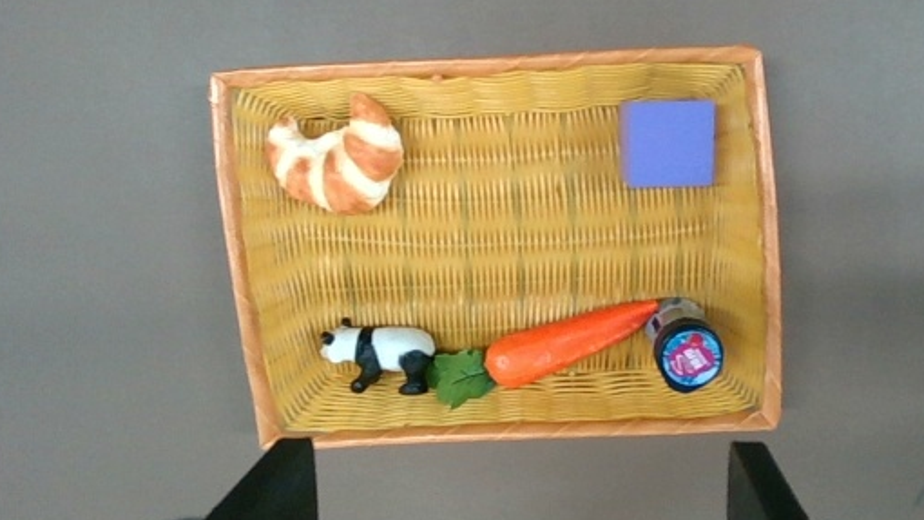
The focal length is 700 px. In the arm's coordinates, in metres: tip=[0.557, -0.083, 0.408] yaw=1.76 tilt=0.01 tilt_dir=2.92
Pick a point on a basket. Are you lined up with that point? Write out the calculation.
Basket: pixel (510, 227)
Going straight down, the gripper lands at: (552, 253)
Error right in the image ≈ -0.035 m
Error up in the image ≈ 0.022 m
Image right, in the arm's axes = (cos(yaw), sin(yaw)) = (cos(1.76), sin(1.76)) = (-0.188, 0.982)
Image up, in the arm's axes = (-sin(yaw), cos(yaw)) = (-0.982, -0.188)
Move = error right · image right + error up · image up = -0.035 · (-0.188, 0.982) + 0.022 · (-0.982, -0.188) = (-0.015, -0.039) m
Goal = tip + move = (0.557, -0.083) + (-0.015, -0.039) = (0.542, -0.122) m
Distance to move = √((-0.015)² + (-0.039)²) = 0.042 m
Lined up (within 0.02 m)? 0.042 ≥ 0.02, so no
